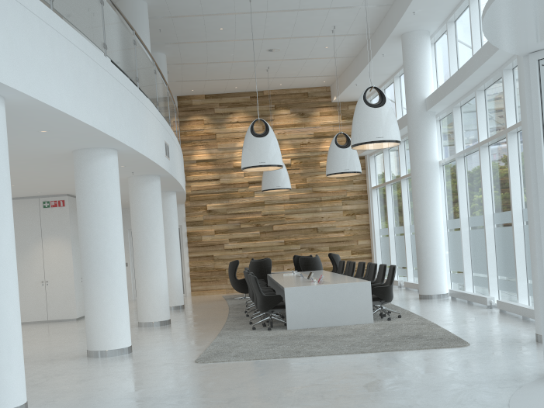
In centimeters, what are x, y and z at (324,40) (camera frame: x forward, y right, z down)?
(1818, 137, -422)

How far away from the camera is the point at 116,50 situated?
1033cm

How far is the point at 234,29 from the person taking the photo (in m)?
16.7

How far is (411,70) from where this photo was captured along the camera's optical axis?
1598 cm

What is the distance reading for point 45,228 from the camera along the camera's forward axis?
55.2 feet

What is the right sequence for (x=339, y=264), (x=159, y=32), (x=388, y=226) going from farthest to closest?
(x=388, y=226)
(x=339, y=264)
(x=159, y=32)

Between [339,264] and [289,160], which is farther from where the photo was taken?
[289,160]

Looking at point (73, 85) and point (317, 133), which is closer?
point (73, 85)

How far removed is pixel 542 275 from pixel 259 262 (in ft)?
41.2

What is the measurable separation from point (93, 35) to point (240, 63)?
10913mm

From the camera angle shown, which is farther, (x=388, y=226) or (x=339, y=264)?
(x=388, y=226)

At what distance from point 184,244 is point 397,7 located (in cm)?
1112

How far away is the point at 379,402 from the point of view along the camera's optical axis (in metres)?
6.03

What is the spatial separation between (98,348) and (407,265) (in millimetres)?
11536

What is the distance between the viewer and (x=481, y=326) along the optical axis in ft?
34.5

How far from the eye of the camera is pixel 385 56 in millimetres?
18000

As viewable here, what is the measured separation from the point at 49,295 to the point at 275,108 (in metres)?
10.2

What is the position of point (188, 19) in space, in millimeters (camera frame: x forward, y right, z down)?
(15814, -1863, -4143)

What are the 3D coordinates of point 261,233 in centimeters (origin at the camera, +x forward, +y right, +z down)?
(2309, -36, 98)

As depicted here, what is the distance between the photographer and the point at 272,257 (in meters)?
23.0

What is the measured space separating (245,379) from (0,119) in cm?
370

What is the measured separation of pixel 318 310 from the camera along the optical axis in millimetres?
11728

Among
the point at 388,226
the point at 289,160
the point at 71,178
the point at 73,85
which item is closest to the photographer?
the point at 73,85
